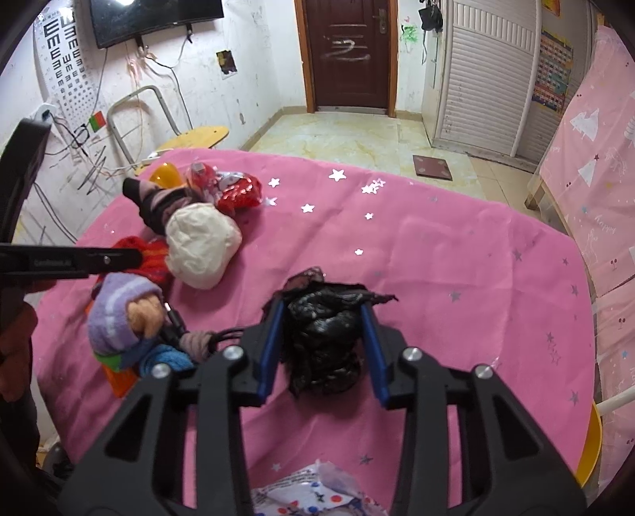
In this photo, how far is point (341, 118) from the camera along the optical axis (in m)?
2.072

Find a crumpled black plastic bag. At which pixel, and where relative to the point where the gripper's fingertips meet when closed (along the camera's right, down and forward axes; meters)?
[326, 341], offset (0.001, 0.004, -0.026)

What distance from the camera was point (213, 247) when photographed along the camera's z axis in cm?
14.6

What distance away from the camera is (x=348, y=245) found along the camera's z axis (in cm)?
17.2

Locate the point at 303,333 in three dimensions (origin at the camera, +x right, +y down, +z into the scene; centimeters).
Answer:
(-0.9, 3.7, 10.6)

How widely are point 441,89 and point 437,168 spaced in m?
0.598

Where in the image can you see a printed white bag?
(318,492)

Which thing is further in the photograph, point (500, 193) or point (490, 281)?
point (500, 193)

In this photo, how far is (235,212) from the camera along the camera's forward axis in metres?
0.202

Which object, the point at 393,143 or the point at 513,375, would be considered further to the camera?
the point at 393,143

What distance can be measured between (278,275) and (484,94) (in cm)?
193.0

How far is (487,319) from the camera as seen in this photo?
126mm

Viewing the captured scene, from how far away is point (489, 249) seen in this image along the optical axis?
15.7 centimetres

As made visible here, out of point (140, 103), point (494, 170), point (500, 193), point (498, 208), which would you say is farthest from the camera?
point (494, 170)

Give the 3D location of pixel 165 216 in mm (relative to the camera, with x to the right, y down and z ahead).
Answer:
(-127, -27, 169)

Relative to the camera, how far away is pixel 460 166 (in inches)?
59.03

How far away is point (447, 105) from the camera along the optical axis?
4.493 ft

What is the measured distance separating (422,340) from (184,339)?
13.6cm

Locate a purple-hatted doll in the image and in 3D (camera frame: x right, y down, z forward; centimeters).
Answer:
(123, 314), at (-9.6, 3.1, 8.7)

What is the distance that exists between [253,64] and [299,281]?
2.183m
